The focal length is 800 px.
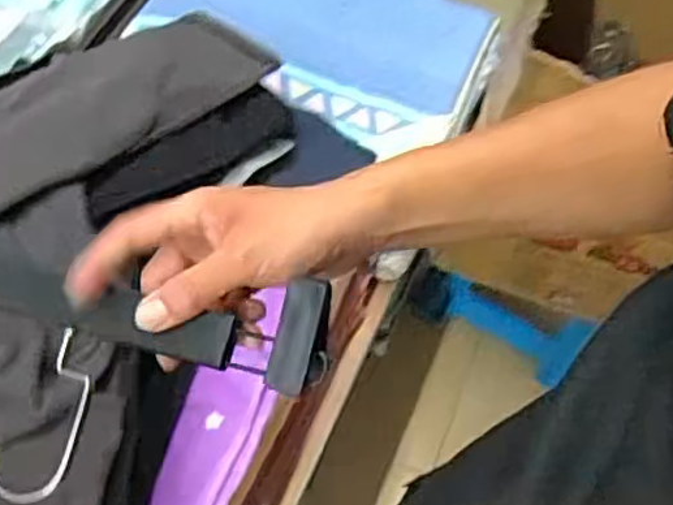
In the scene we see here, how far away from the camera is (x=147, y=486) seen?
81.0cm

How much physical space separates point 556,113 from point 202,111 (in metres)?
0.538

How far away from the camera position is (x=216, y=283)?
0.413 m

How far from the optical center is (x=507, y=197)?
0.451m

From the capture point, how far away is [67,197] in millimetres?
758

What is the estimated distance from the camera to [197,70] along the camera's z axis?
0.942 meters

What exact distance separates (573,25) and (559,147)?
102.4cm

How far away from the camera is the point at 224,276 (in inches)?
16.27

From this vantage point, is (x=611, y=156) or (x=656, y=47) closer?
(x=611, y=156)

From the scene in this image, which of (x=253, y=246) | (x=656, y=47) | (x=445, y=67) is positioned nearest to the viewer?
(x=253, y=246)

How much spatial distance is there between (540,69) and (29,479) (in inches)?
25.64

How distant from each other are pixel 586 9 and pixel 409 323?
640 mm

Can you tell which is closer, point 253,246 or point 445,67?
point 253,246

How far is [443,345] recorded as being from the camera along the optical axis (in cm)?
159.6

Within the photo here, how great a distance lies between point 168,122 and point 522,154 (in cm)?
52.9

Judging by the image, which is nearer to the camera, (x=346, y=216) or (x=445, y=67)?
(x=346, y=216)

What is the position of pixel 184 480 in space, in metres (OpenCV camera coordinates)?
(-0.161, 0.242, 0.832)

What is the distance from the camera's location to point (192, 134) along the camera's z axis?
0.894 meters

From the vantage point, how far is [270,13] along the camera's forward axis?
1213mm

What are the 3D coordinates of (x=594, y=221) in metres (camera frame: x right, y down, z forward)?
(0.150, -0.017, 0.474)

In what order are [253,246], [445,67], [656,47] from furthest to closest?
[656,47]
[445,67]
[253,246]

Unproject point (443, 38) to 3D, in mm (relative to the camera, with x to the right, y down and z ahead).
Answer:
(160, -323, 1234)

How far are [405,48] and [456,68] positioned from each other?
0.269 ft
